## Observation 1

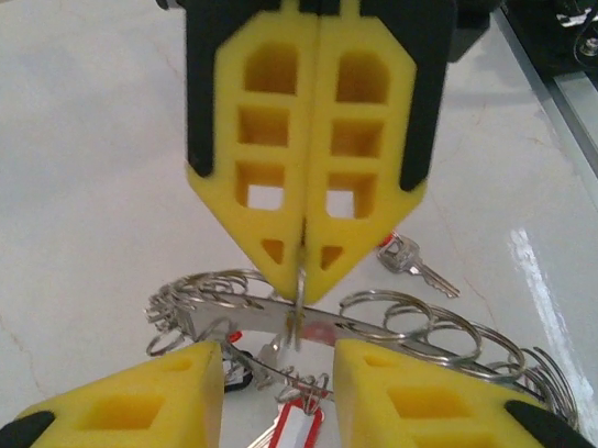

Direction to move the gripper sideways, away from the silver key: left.
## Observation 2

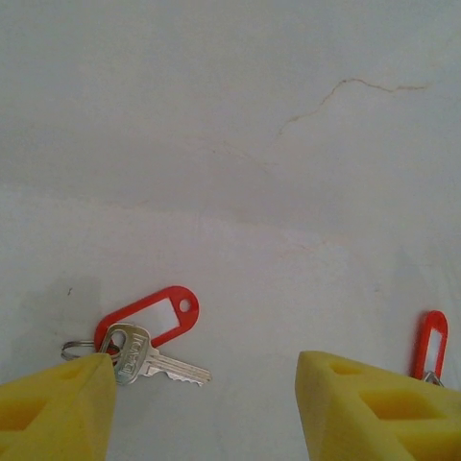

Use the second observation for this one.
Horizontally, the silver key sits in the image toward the left.
